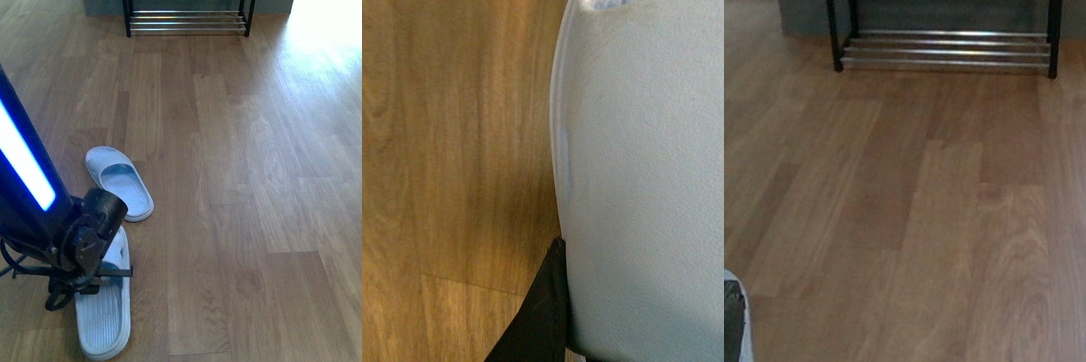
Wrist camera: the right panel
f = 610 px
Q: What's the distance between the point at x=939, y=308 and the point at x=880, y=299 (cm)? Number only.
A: 7.8
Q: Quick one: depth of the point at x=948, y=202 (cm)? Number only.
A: 96.2
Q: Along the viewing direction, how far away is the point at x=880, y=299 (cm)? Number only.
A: 79.2
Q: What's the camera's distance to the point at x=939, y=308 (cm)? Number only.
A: 77.3
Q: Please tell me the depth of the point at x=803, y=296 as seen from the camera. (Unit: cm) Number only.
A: 80.4
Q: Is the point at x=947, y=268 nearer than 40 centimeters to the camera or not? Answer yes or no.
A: No.
